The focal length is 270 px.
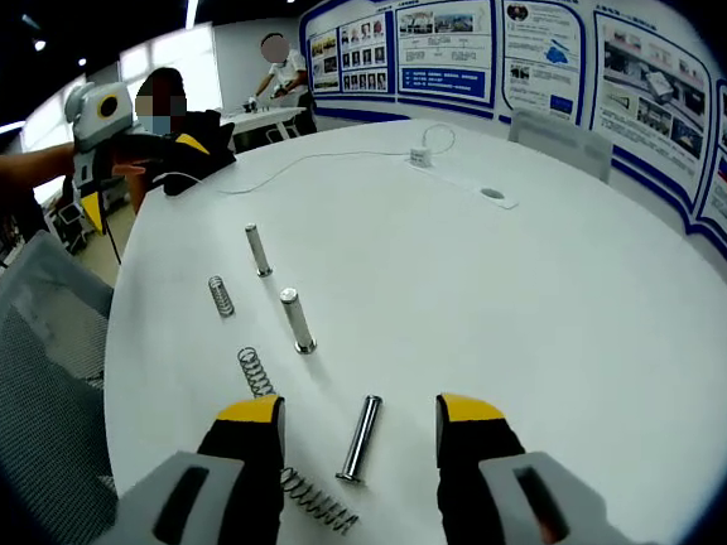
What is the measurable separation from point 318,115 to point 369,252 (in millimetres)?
4701

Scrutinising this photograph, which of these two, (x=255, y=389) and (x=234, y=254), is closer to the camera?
(x=255, y=389)

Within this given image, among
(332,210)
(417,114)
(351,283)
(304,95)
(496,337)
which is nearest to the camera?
(496,337)

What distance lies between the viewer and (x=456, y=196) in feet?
1.293

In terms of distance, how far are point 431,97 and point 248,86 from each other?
122.17 inches

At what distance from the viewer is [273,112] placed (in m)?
1.873

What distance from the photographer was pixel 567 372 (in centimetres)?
15.7

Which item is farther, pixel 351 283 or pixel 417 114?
pixel 417 114

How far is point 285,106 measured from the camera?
90.76 inches

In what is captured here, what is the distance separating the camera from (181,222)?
385 mm

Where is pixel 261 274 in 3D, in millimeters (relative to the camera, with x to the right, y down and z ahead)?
(-106, 2, 265)

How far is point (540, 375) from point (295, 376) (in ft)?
0.612

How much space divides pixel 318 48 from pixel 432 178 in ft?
14.093

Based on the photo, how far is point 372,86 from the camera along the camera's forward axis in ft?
8.786

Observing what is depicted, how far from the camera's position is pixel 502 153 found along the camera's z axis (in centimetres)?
64.0

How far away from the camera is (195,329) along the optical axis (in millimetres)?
209

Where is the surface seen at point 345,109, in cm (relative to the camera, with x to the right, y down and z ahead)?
(-26.4, -238.7, 335.8)

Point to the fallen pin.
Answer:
(362,438)
